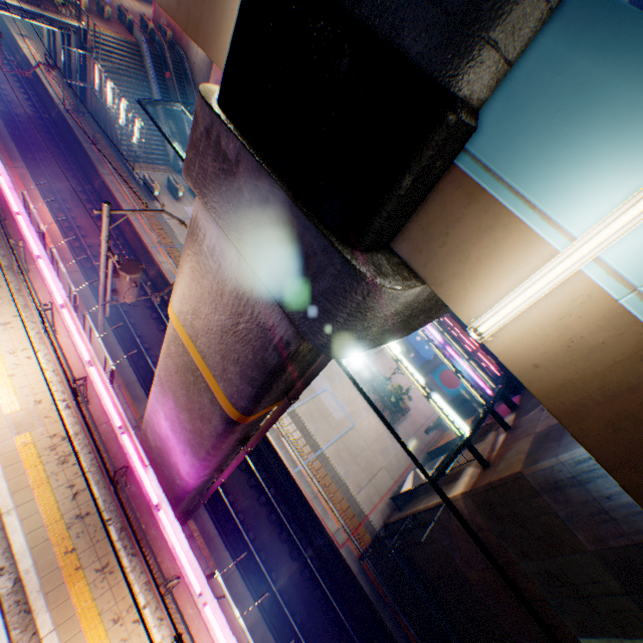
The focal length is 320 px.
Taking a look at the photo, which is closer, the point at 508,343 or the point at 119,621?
the point at 508,343

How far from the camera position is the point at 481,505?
13.8m

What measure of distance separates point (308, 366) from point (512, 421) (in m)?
16.7

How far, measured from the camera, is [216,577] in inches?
356

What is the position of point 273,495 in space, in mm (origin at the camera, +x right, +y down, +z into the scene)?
(-2598, 9488, 17500)

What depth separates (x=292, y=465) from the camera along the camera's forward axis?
17.8 metres

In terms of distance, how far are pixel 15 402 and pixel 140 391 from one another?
777 cm

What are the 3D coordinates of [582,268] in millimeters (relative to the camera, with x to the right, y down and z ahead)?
(2300, -465, 2836)

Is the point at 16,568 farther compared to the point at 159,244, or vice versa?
the point at 159,244

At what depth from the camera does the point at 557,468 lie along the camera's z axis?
11492mm

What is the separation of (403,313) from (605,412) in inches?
95.3

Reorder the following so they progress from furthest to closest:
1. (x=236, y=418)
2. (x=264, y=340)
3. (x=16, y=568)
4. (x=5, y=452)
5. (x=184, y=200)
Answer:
(x=184, y=200), (x=5, y=452), (x=16, y=568), (x=236, y=418), (x=264, y=340)

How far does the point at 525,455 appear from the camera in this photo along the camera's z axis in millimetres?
13062

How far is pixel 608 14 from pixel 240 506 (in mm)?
19323

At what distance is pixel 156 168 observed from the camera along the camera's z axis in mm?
29109

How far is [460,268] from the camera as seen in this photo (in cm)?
353

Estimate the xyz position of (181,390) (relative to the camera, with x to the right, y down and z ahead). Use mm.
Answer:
(-3474, 1706, 7969)

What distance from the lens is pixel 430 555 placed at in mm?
16391

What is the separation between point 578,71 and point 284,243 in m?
3.09

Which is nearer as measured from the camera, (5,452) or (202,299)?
(202,299)

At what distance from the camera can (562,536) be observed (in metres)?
11.9

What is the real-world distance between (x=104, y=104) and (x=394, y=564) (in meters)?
39.3

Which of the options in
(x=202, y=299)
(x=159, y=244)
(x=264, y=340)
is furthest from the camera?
(x=159, y=244)
